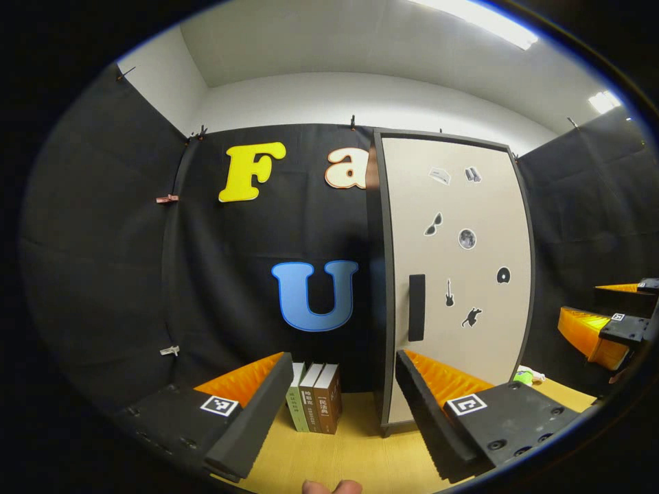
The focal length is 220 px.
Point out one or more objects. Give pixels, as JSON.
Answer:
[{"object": "pale wood-grain table", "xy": [358, 453]}]

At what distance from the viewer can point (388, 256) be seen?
16.15 inches

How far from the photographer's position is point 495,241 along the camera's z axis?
373mm

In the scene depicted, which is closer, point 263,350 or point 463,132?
point 263,350

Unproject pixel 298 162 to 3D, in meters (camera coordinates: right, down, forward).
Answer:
(-0.137, -0.410, 0.868)

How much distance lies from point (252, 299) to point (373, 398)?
661 mm

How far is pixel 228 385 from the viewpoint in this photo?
89 mm

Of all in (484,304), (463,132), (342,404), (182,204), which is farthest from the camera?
(463,132)

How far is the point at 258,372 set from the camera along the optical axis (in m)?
0.111

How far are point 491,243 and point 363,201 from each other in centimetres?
56.3

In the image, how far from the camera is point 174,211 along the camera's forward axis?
720 mm

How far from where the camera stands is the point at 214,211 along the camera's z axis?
785 millimetres

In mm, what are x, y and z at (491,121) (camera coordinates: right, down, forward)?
(1066, -975, 927)

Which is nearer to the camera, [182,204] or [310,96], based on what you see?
[182,204]

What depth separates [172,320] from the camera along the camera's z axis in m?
0.640

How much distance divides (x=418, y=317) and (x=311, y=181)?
719 millimetres

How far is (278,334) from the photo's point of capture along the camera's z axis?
0.769 metres

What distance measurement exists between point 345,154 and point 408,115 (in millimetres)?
502
